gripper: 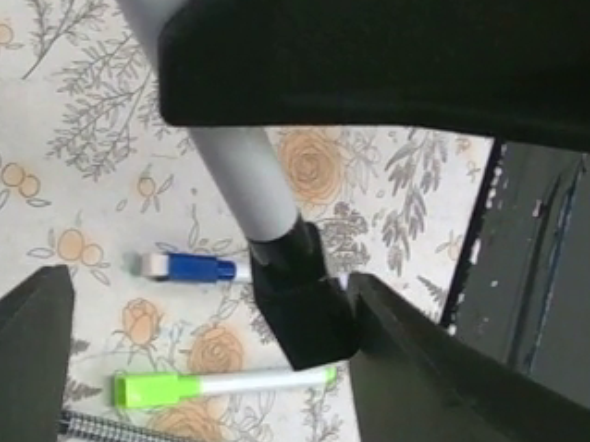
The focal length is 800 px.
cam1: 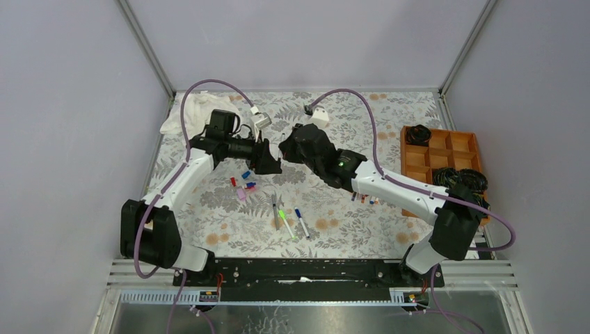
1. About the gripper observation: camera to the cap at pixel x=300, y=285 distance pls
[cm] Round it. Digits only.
13
